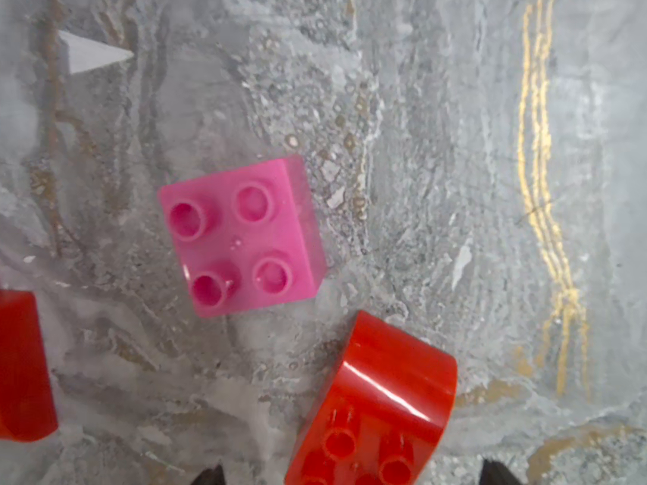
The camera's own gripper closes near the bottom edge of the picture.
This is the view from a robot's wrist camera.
Query: If I want the fingers aimed exactly at the red lego brick seen at <377, 424>, how do I shift them without going forward?
Result: Move 0.6cm to the right and 0.8cm up.
Query: So if I just push forward from here, do I pass within 3cm of the pink brick seen at <241, 225>? (yes/no)
Result: No.
Query: If the end effector travels 5cm straight along where it's pointed, does it stop short of the pink brick seen at <241, 225>? (yes/no)
Result: No.
